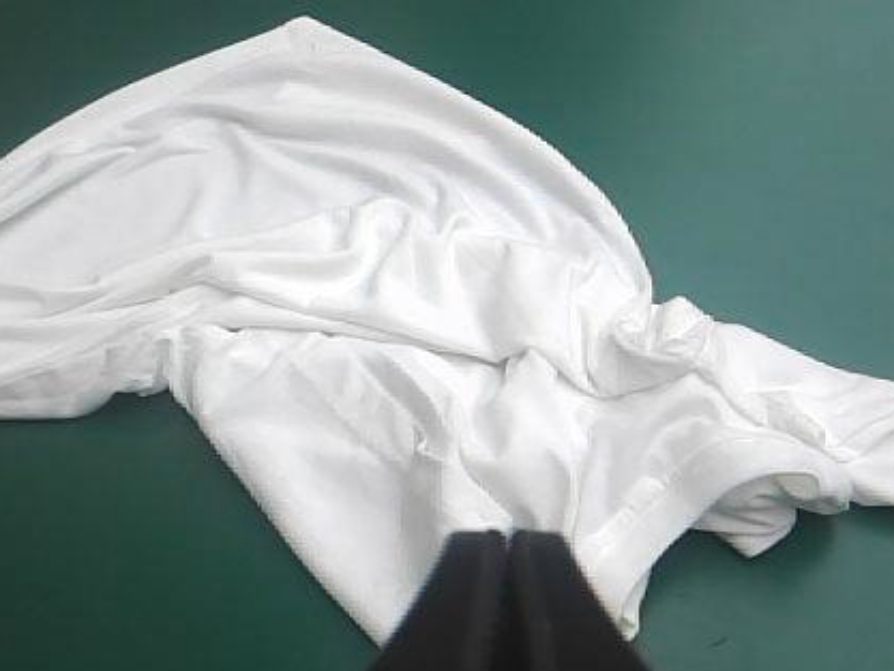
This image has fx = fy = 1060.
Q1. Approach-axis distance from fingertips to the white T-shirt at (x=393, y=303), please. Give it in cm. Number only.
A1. 39.6

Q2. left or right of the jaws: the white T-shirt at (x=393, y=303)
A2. left

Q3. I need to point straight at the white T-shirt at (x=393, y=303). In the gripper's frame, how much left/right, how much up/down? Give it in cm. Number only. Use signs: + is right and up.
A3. -5.3, -10.2

